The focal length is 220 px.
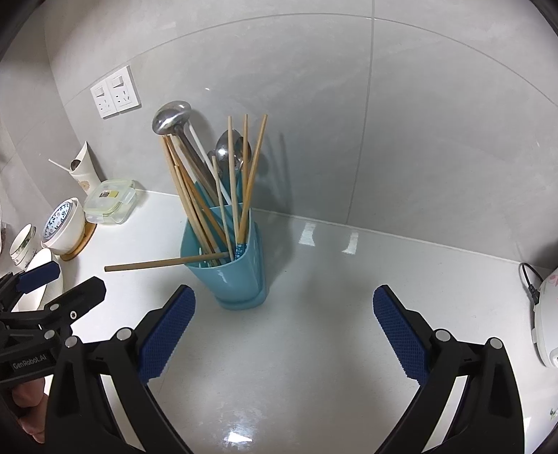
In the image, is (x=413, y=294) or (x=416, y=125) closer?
(x=416, y=125)

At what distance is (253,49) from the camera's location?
20.4 cm

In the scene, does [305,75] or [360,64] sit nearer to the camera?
[360,64]

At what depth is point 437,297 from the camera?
0.927 feet

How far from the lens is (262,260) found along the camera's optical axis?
0.356 metres

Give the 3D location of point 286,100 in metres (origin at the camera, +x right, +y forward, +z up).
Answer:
(0.009, 0.250, 0.161)

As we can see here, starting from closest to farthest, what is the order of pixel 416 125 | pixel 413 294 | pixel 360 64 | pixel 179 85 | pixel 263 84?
pixel 360 64 → pixel 416 125 → pixel 263 84 → pixel 179 85 → pixel 413 294

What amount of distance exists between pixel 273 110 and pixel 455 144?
24.7 cm

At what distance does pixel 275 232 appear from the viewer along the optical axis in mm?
399

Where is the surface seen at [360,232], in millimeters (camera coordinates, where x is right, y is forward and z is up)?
(148, 381, -9)

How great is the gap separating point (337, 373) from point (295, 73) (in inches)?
15.06

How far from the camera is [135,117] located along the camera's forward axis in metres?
0.336

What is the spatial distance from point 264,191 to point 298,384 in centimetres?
31.7

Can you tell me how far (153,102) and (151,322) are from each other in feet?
1.252

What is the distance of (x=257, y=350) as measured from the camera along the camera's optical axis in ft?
0.894

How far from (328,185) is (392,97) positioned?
0.558 ft

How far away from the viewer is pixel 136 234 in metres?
0.433

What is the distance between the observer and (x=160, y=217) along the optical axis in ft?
1.501

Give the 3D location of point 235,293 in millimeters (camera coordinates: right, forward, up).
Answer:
(-55, 270, -84)

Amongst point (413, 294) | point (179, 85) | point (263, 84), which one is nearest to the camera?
point (263, 84)

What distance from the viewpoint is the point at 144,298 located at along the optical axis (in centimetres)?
33.2

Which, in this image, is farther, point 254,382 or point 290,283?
point 290,283

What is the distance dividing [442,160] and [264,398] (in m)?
0.395
